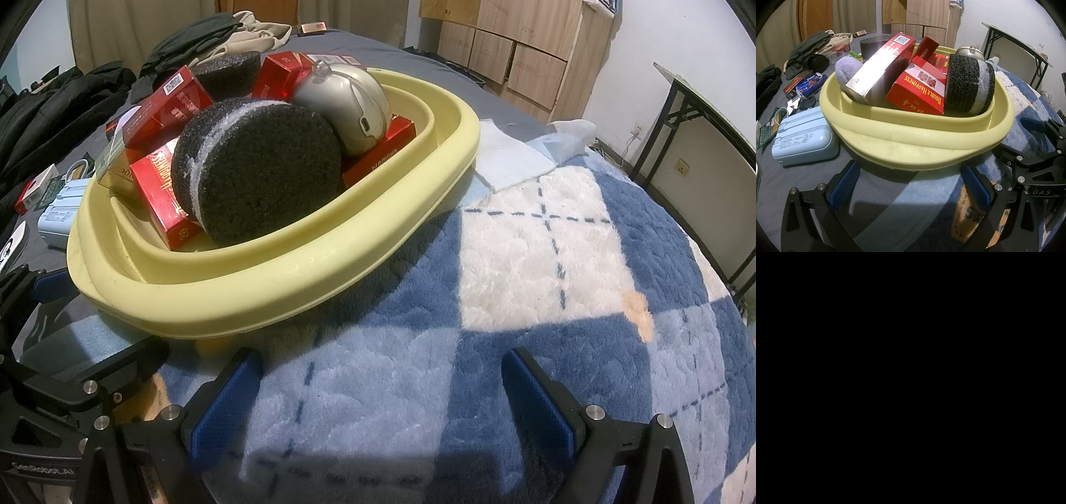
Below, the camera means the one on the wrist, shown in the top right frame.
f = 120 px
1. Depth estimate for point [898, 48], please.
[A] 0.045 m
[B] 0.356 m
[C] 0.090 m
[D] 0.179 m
C
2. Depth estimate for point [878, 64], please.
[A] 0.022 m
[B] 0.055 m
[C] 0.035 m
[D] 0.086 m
D
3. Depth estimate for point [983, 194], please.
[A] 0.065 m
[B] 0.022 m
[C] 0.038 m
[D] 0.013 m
A
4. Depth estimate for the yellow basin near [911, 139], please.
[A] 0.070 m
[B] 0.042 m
A
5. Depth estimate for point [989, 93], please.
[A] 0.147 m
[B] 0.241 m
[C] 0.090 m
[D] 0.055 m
C
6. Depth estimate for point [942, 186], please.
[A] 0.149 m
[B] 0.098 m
B
